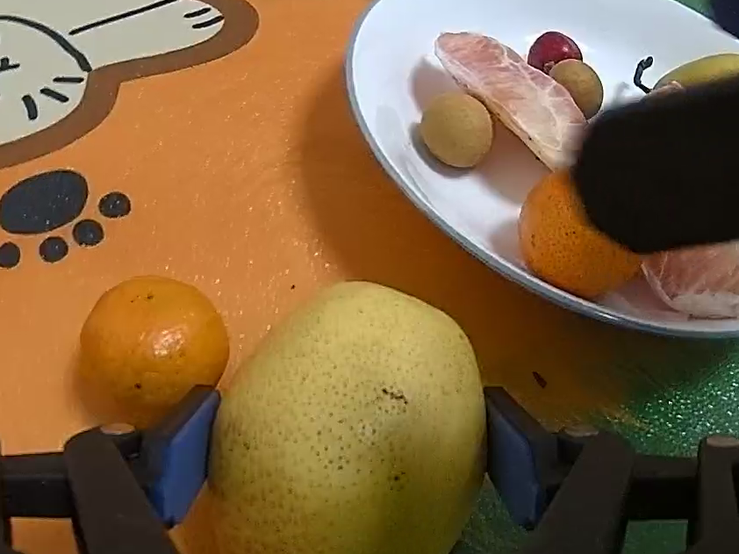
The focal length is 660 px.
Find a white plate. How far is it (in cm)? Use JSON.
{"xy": [619, 23], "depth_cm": 28.2}
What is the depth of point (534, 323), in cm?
20.7
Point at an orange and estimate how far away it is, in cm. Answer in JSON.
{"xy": [150, 340], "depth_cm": 15.7}
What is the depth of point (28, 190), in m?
0.228
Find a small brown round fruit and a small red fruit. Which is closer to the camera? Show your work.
Small brown round fruit: at (457, 129), depth: about 22.3 cm
Small red fruit: at (556, 46), depth: about 25.7 cm
Compare the depths: 22.3 < 25.7
Answer: small brown round fruit
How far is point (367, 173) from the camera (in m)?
0.244
